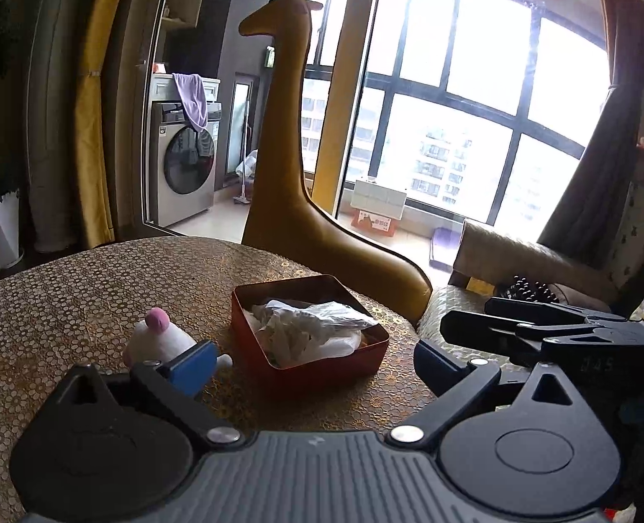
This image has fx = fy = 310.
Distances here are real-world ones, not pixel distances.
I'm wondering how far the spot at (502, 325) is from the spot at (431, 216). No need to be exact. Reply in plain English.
The distance of the spot at (431, 216) from the spot at (502, 325) is about 2616 mm.
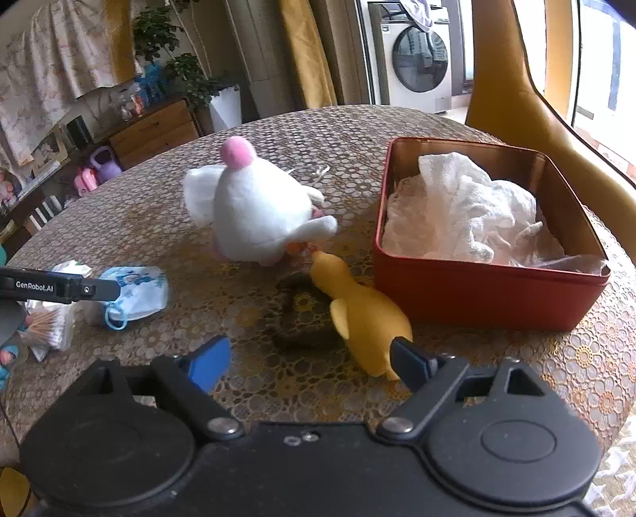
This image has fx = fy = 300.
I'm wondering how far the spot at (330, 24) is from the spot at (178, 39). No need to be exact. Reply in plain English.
The distance of the spot at (178, 39) from the spot at (330, 24) is about 921 mm.
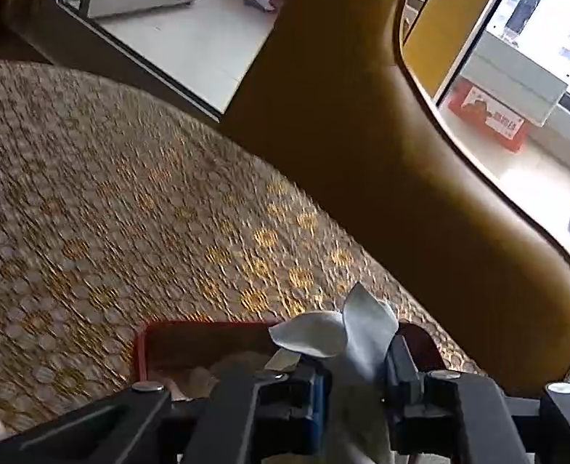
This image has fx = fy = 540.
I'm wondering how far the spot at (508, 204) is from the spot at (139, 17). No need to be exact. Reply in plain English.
The distance of the spot at (139, 17) from the spot at (508, 204) is about 1630 mm.
